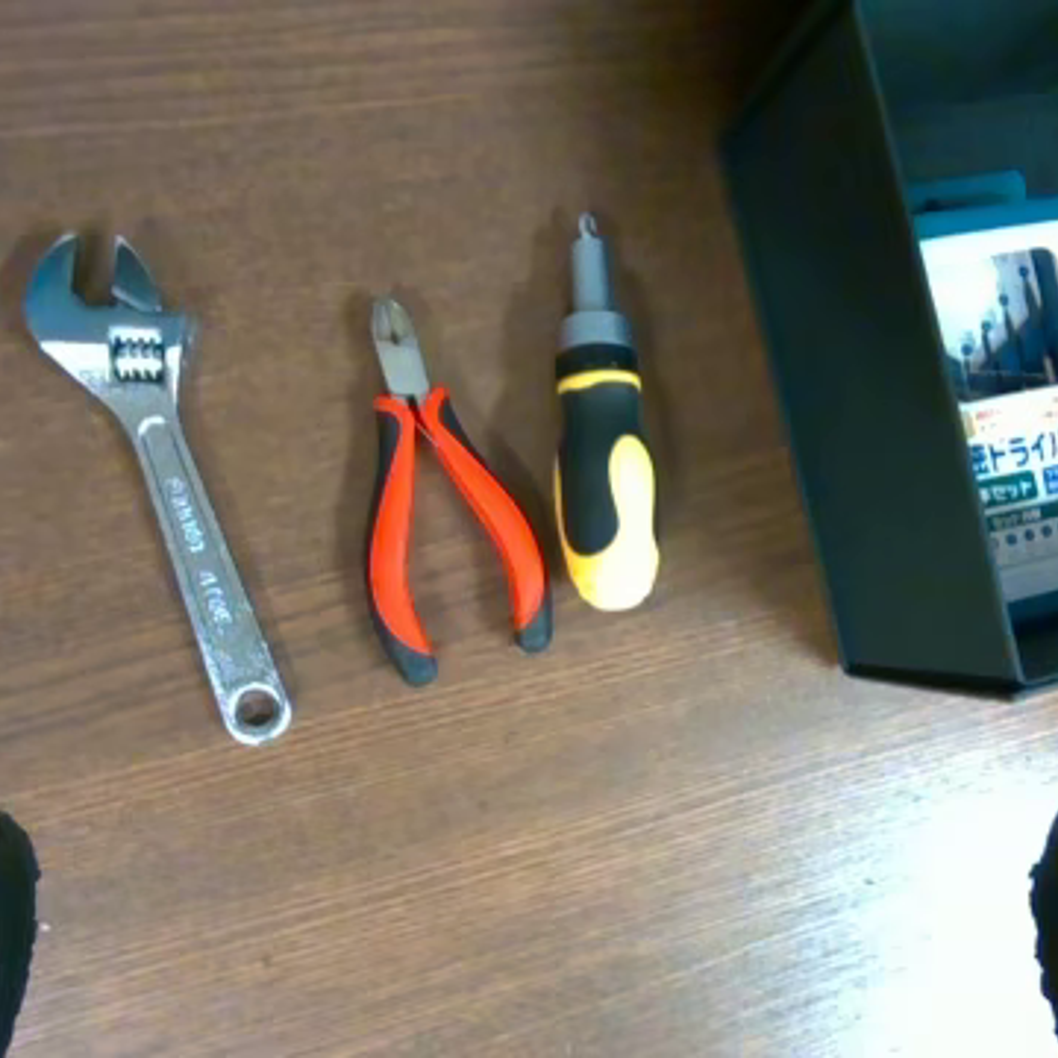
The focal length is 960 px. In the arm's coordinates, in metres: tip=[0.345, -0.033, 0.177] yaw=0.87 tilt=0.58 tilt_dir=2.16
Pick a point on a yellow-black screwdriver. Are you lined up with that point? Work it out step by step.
Yellow-black screwdriver: pixel (603, 456)
Spot straight below the gripper: (435, 708)
Gap right in the image ≈ 0.044 m
Gap up in the image ≈ 0.072 m
Image right, in the arm's axes = (cos(yaw), sin(yaw)) = (cos(0.87), sin(0.87)) = (0.645, 0.764)
Image up, in the arm's axes = (-sin(yaw), cos(yaw)) = (-0.764, 0.645)
Move = gap right × image right + gap up × image up = 0.044 × (0.645, 0.764) + 0.072 × (-0.764, 0.645) = (-0.027, 0.080) m
Goal = tip + move = (0.345, -0.033) + (-0.027, 0.080) = (0.318, 0.047) m
Distance to move = √((-0.027)² + 0.080²) = 0.084 m
Lined up (within 0.02 m)? 0.084 ≥ 0.02, so no
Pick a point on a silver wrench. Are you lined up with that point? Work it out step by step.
Silver wrench: pixel (116, 342)
Spot straight below the gripper: (435, 708)
Gap right in the image ≈ -0.089 m
Gap up in the image ≈ 0.100 m
Image right, in the arm's axes = (cos(yaw), sin(yaw)) = (cos(0.87), sin(0.87)) = (0.645, 0.764)
Image up, in the arm's axes = (-sin(yaw), cos(yaw)) = (-0.764, 0.645)
Move = gap right × image right + gap up × image up = -0.089 × (0.645, 0.764) + 0.100 × (-0.764, 0.645) = (-0.134, -0.003) m
Goal = tip + move = (0.345, -0.033) + (-0.134, -0.003) = (0.211, -0.036) m
Distance to move = √((-0.134)² + (-0.003)²) = 0.134 m
Lined up (within 0.02 m)? 0.134 ≥ 0.02, so no
